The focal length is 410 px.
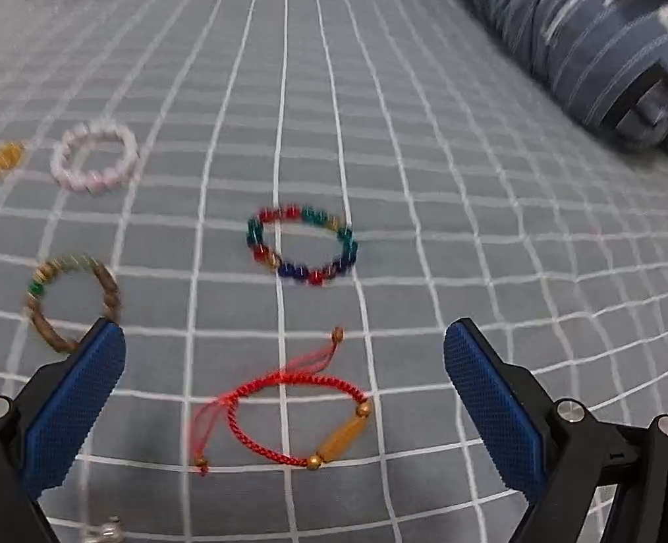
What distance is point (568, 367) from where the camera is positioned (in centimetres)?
24.4

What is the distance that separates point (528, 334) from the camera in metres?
0.252

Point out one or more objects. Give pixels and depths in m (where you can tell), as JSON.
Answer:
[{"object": "grey checked bed", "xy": [410, 113], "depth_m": 0.359}, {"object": "red cord bracelet", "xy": [298, 420]}]

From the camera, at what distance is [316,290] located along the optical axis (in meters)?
0.231

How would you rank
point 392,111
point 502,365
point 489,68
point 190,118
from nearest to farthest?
point 502,365 < point 190,118 < point 392,111 < point 489,68

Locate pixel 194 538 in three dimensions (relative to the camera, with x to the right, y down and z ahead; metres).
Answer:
(-0.056, 0.120, 0.143)

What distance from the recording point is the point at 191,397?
0.589 ft

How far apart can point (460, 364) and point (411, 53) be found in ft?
1.527

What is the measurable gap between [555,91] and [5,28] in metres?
0.751

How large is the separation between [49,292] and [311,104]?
256mm

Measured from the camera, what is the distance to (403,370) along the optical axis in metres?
0.219

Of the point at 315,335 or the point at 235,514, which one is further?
the point at 315,335

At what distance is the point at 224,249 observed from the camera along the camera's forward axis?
22.7cm

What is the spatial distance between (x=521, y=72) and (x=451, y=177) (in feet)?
1.303

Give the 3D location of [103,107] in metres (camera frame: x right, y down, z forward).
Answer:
(-0.179, -0.125, 0.261)

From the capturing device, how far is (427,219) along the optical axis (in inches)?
11.09

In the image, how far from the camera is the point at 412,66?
16.98 inches

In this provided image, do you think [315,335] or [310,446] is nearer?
[310,446]
